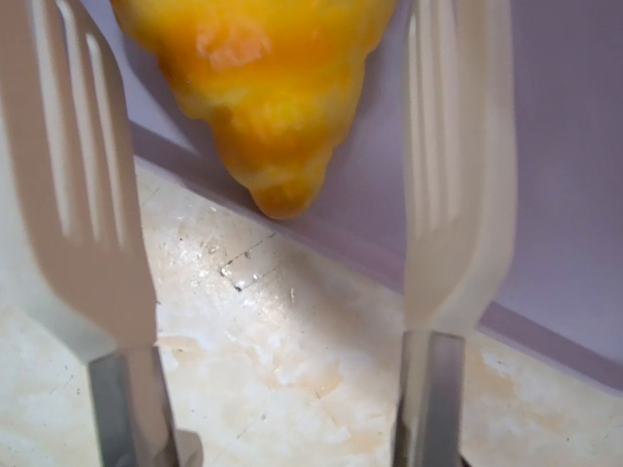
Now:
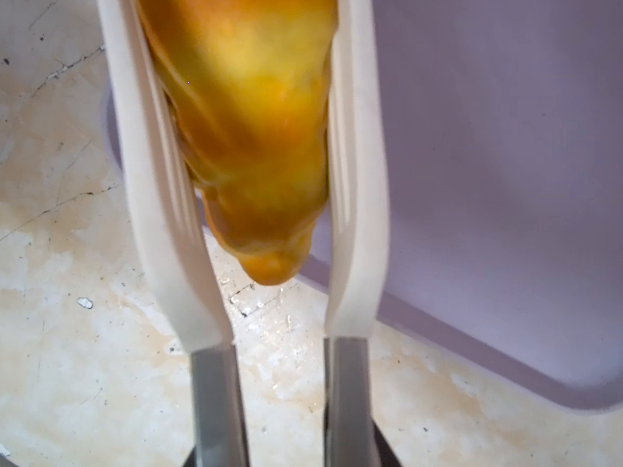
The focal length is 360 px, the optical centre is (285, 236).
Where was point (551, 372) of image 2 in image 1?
[600, 350]
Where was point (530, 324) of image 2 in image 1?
[582, 295]
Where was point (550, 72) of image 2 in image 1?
out of view
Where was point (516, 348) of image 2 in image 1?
[562, 323]
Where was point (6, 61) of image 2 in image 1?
out of view
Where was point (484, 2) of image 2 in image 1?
out of view
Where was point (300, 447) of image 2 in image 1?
[305, 435]
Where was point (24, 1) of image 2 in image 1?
out of view
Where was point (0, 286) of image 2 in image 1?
out of view
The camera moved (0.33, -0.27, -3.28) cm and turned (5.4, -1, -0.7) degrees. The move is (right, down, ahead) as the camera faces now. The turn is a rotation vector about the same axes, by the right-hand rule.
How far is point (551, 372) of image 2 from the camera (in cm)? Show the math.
In image 1: (600, 350)
Lens distortion: small, but non-square pixels can throw off triangulation
Estimated depth ≈ 17.2 cm
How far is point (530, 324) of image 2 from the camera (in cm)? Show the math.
In image 1: (582, 295)
Lens distortion: small
Without the rotation = (582, 295) rotated by (-5.4, 1, 0.7) degrees = (598, 335)
Shift in x = 598 - 530 = 68 px
Pixels from centre = 598 - 285 = 313 px
Depth = (focal length · move right - pixels from centre · move ahead) / shift = (360 · 0.33 - 313 · (-3.28)) / 68 = (118.8 - (-1026.64)) / 68 = 1145.44 / 68 = 16.8 cm
